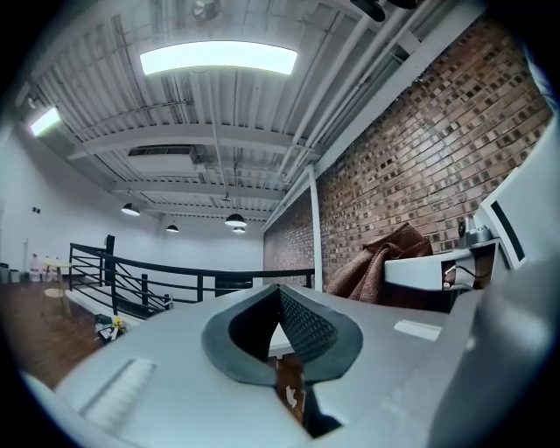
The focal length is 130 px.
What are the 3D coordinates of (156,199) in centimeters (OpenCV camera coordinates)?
(-485.8, -84.5, 408.7)

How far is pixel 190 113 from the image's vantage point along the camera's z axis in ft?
4.48

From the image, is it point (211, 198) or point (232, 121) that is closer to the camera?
point (232, 121)

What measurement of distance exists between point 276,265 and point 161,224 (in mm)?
5402

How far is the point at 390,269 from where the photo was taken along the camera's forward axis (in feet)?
0.38

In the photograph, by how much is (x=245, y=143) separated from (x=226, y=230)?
4.48m

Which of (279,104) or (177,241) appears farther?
(177,241)

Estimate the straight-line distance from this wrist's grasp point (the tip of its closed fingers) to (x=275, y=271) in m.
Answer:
1.68

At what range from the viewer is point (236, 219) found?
2.97 metres

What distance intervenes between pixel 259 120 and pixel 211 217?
4.87m

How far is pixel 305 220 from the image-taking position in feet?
7.89

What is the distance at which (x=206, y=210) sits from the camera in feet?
16.06

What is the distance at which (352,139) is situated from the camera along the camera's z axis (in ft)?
4.22

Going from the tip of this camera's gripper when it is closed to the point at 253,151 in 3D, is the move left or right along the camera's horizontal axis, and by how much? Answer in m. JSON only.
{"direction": "left", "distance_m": 0.490}

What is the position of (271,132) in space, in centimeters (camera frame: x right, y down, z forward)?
(-11.6, -136.8, 183.6)

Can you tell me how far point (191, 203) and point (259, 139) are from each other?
4.36 meters

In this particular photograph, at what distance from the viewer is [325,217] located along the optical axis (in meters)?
1.80

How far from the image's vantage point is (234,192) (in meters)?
3.44

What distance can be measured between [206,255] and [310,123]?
5654mm

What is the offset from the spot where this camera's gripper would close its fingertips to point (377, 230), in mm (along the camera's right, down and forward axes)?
(853, 36, 892)

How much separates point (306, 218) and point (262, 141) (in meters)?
1.47

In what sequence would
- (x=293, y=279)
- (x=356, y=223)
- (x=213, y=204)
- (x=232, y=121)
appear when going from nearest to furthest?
(x=356, y=223) → (x=232, y=121) → (x=293, y=279) → (x=213, y=204)

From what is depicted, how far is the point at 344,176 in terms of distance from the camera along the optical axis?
144.9cm

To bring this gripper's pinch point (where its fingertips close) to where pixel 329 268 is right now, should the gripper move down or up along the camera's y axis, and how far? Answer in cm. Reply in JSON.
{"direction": "down", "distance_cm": 57.3}

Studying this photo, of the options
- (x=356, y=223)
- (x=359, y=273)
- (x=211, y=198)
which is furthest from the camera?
(x=211, y=198)

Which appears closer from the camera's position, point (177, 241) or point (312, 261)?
point (312, 261)

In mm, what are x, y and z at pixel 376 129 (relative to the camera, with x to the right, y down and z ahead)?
(937, -880, 949)
